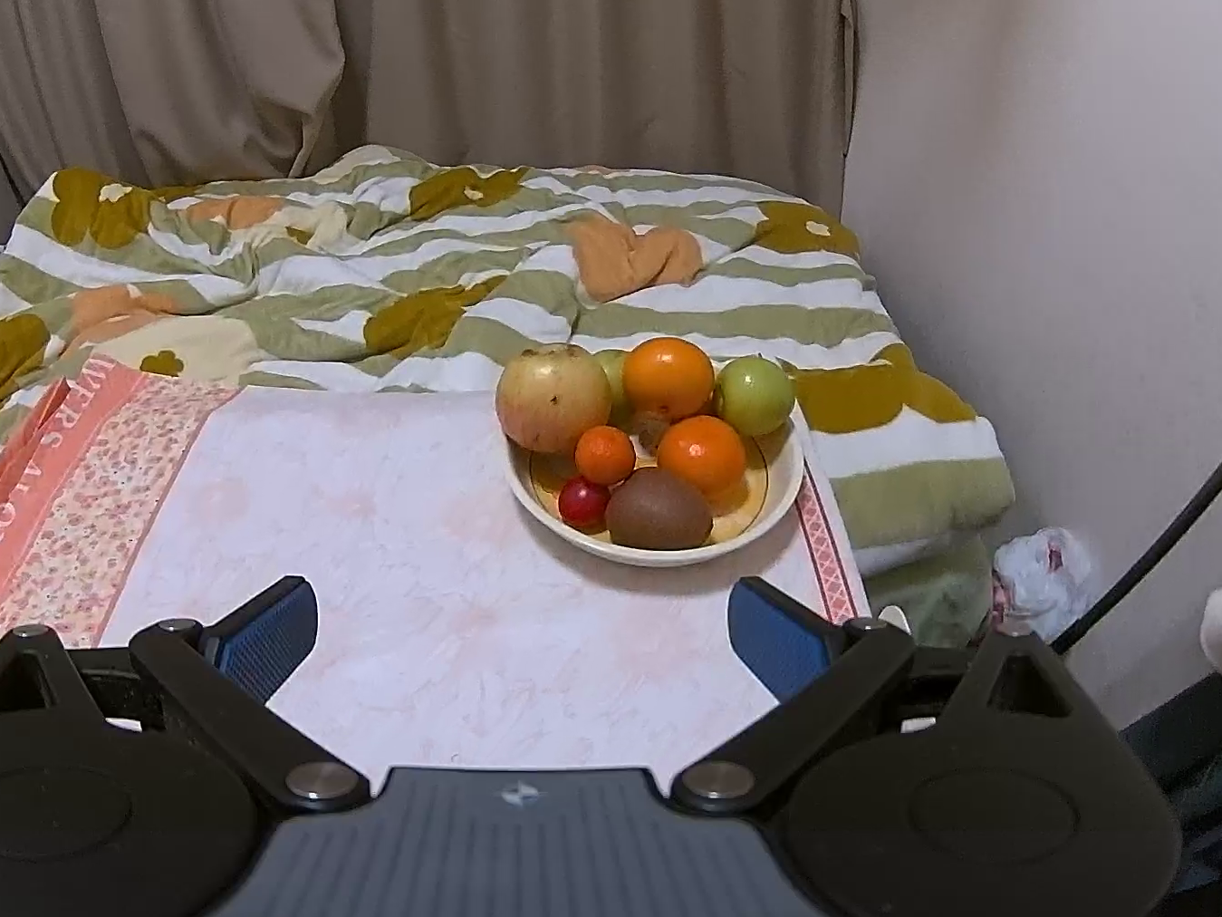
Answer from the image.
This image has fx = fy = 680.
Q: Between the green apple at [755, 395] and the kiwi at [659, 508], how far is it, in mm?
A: 106
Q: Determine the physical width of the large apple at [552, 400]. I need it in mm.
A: 72
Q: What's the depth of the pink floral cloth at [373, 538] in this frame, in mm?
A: 423
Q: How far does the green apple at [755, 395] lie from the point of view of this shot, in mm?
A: 415
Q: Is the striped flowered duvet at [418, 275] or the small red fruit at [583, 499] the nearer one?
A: small red fruit
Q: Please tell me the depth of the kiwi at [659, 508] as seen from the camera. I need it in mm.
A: 376
